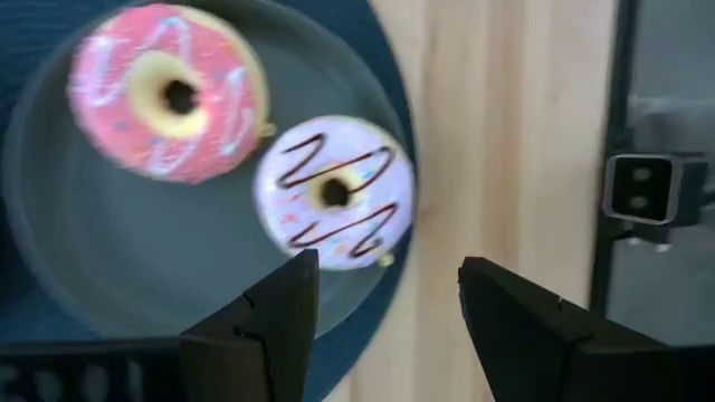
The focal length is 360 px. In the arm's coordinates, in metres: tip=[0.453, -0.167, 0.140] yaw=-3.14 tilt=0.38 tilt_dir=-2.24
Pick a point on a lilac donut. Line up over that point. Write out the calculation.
Lilac donut: at (333, 192)
Going straight down, the gripper lands at: (346, 235)
Gap right in the picture ~ -0.005 m
Gap up in the picture ~ 0.021 m
Picture right, in the arm's axes = (cos(yaw), sin(yaw)) = (cos(-3.14), sin(-3.14)) = (-1.000, -0.002)
Picture up, in the arm's axes = (-sin(yaw), cos(yaw)) = (0.002, -1.000)
Move = gap right * picture right + gap up * picture up = -0.005 * (-1.000, -0.002) + 0.021 * (0.002, -1.000) = (0.005, -0.021) m
Goal = tip + move = (0.453, -0.167) + (0.005, -0.021) = (0.458, -0.188) m
Distance to move = sqrt(0.005**2 + (-0.021)**2) = 0.022 m
Lined up before the move (within 0.02 m)? 0.022 >= 0.02, so no
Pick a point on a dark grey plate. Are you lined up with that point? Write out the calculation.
Dark grey plate: at (133, 257)
Going straight down, the gripper lands at: (346, 235)
Gap right in the picture ~ -0.106 m
Gap up in the picture ~ -0.012 m
Picture right, in the arm's axes = (cos(yaw), sin(yaw)) = (cos(-3.14), sin(-3.14)) = (-1.000, -0.002)
Picture up, in the arm's axes = (-sin(yaw), cos(yaw)) = (0.002, -1.000)
Move = gap right * picture right + gap up * picture up = -0.106 * (-1.000, -0.002) + (-0.012) * (0.002, -1.000) = (0.106, 0.012) m
Goal = tip + move = (0.453, -0.167) + (0.106, 0.012) = (0.559, -0.155) m
Distance to move = sqrt(0.106**2 + 0.012**2) = 0.107 m
Lined up (within 0.02 m)? 0.107 >= 0.02, so no
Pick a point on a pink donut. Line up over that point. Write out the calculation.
Pink donut: at (168, 95)
Going straight down, the gripper lands at: (346, 235)
Gap right in the picture ~ -0.082 m
Gap up in the picture ~ 0.067 m
Picture right, in the arm's axes = (cos(yaw), sin(yaw)) = (cos(-3.14), sin(-3.14)) = (-1.000, -0.002)
Picture up, in the arm's axes = (-sin(yaw), cos(yaw)) = (0.002, -1.000)
Move = gap right * picture right + gap up * picture up = -0.082 * (-1.000, -0.002) + 0.067 * (0.002, -1.000) = (0.082, -0.067) m
Goal = tip + move = (0.453, -0.167) + (0.082, -0.067) = (0.535, -0.234) m
Distance to move = sqrt(0.082**2 + (-0.067)**2) = 0.106 m
Lined up before the move (within 0.02 m)? 0.106 >= 0.02, so no
